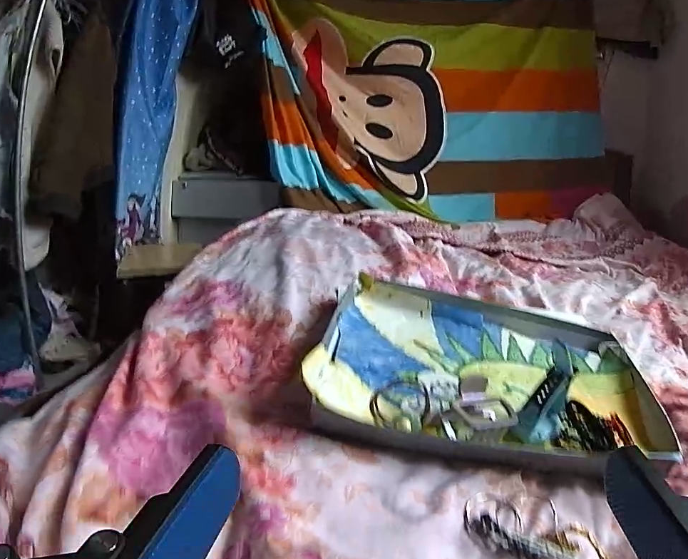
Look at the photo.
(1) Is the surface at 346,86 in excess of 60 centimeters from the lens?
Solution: Yes
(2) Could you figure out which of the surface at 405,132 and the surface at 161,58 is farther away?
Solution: The surface at 405,132
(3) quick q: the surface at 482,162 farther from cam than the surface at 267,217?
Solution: Yes
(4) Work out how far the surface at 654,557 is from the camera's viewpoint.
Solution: 6 centimeters
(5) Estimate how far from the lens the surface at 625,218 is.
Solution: 146 centimeters
